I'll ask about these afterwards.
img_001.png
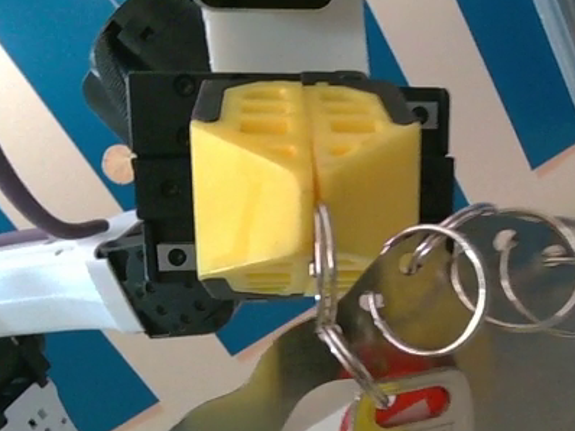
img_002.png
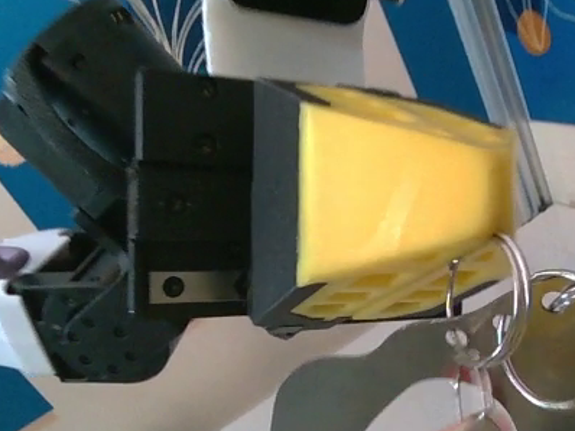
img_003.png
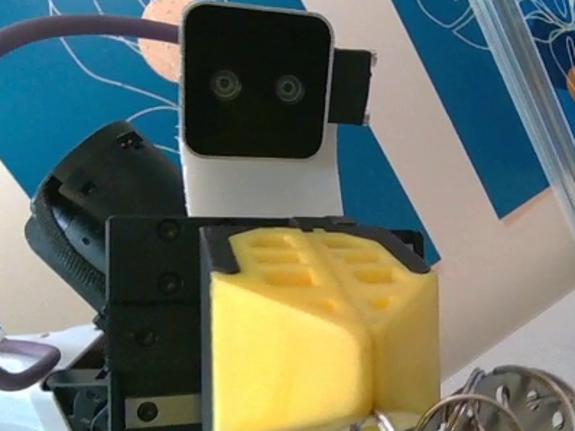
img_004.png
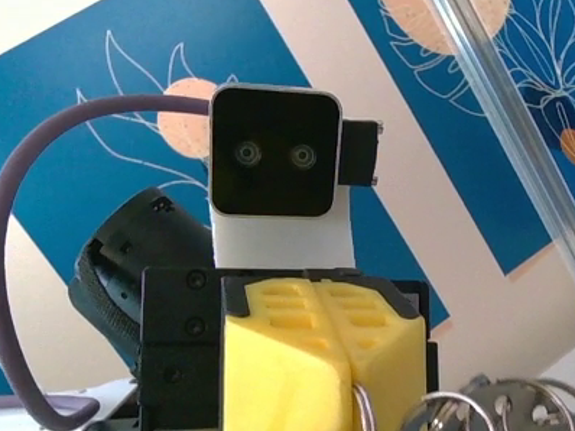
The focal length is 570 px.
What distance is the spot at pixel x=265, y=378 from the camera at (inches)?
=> about 4.7 in
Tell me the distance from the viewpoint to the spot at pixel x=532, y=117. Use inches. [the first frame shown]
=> about 31.4 in
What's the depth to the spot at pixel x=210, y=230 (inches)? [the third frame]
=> about 5.9 in
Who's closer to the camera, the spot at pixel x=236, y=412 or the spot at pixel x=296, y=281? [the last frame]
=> the spot at pixel x=236, y=412
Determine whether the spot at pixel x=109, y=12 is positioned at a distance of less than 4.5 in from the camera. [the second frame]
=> no
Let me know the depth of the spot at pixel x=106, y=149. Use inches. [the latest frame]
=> about 30.0 in
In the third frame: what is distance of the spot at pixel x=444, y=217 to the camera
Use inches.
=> about 31.9 in
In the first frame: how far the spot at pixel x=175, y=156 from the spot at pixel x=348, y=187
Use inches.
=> about 3.4 in
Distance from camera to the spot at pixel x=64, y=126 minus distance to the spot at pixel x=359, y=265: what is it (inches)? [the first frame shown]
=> about 25.0 in
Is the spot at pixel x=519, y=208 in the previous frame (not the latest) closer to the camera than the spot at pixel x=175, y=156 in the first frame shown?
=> no
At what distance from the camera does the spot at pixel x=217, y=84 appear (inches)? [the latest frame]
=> about 30.7 in
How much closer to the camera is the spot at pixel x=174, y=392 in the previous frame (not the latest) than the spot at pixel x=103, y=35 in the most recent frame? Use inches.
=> 23.3 in
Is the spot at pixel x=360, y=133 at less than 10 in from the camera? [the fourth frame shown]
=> yes
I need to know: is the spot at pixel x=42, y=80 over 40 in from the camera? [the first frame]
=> no
